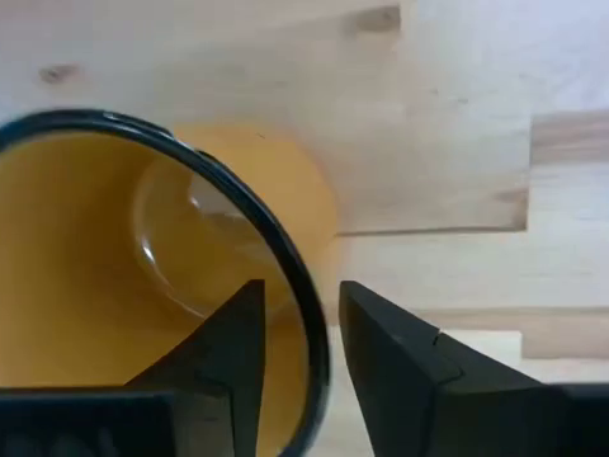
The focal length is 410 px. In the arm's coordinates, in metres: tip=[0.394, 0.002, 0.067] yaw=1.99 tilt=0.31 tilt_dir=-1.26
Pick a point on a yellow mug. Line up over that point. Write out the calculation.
Yellow mug: at (123, 254)
Going straight down, the gripper lands at: (313, 299)
Error right in the picture ≈ -0.098 m
Error up in the picture ≈ -0.018 m, ignoring height (the point only appears above the landing spot because of the viewpoint)
Picture right, in the arm's axes = (cos(yaw), sin(yaw)) = (cos(1.99), sin(1.99)) = (-0.407, 0.913)
Picture up, in the arm's axes = (-sin(yaw), cos(yaw)) = (-0.913, -0.407)
Move = error right × picture right + error up × picture up = -0.098 × (-0.407, 0.913) + (-0.018) × (-0.913, -0.407) = (0.056, -0.082) m
New position = tip + move = (0.394, 0.002) + (0.056, -0.082) = (0.450, -0.080) m
Length of the move = √(0.056² + (-0.082)²) = 0.099 m
Already lined up (within 0.02 m)? 0.099 ≥ 0.02, so no
